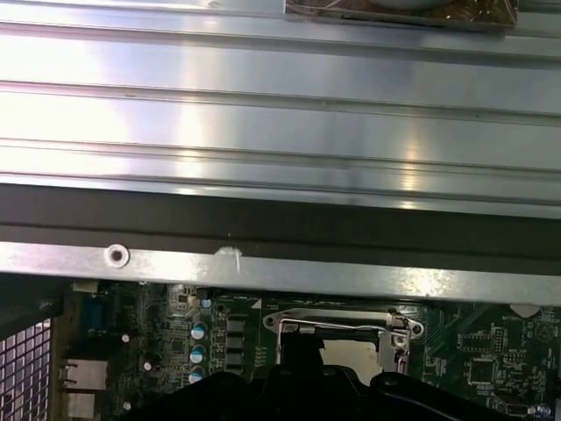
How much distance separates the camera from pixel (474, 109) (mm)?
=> 249
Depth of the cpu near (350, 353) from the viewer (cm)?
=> 21.7
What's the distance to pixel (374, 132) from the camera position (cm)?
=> 24.9
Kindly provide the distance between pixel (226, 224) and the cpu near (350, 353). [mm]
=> 178
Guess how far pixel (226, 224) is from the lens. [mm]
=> 72
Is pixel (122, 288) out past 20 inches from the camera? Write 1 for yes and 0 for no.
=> 0
